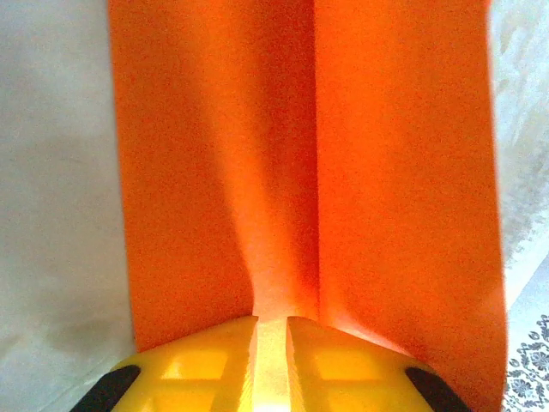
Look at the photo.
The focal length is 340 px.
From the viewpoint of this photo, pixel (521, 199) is 9 inches away.
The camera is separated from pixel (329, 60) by 3 inches.
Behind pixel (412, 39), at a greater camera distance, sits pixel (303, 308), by 1 inch.
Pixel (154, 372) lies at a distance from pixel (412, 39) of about 3 inches.
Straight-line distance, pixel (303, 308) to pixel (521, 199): 9 inches.
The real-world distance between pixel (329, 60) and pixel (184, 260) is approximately 2 inches.
